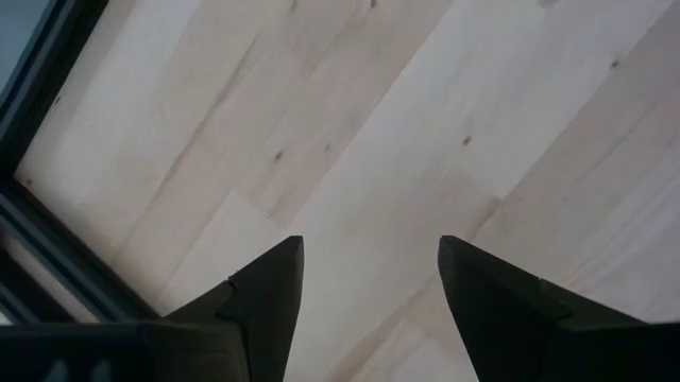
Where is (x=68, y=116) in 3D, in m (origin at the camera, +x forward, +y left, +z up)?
(0.262, 0.211, 0.060)

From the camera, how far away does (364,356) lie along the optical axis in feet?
0.720

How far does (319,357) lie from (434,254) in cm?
10.2

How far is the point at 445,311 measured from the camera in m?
0.208

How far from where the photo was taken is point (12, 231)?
253 millimetres

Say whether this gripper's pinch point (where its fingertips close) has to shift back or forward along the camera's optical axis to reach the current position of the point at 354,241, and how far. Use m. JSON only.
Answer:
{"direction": "forward", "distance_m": 0.108}

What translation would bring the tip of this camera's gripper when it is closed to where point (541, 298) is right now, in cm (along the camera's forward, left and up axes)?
(-4.4, -2.8, -0.1)

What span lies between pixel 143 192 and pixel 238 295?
0.223 metres

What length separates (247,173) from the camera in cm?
23.2

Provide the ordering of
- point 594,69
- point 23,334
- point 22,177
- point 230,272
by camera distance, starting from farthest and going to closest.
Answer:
point 22,177
point 230,272
point 594,69
point 23,334

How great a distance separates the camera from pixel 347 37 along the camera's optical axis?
21.4 centimetres

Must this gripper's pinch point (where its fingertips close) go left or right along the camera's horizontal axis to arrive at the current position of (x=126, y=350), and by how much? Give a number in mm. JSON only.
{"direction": "left", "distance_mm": 32}

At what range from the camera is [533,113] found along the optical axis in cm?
19.3

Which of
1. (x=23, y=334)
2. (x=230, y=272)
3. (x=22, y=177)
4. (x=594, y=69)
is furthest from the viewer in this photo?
(x=22, y=177)

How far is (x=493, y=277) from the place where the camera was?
76 millimetres

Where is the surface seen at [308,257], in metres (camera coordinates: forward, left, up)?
(0.225, 0.022, -0.041)

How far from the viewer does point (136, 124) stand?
0.249 m

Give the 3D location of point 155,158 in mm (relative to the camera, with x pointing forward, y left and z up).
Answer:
(247, 135, 26)

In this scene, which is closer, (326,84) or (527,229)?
(527,229)

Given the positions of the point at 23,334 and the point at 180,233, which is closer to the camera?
the point at 23,334

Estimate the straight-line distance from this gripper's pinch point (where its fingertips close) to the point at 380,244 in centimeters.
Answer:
10.6

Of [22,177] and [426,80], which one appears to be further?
[22,177]

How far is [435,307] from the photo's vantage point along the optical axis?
0.685 ft

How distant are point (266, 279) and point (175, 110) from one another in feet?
0.693

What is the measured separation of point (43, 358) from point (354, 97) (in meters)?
0.199

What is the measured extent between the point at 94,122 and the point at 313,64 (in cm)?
17.6

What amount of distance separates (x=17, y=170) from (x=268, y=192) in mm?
219
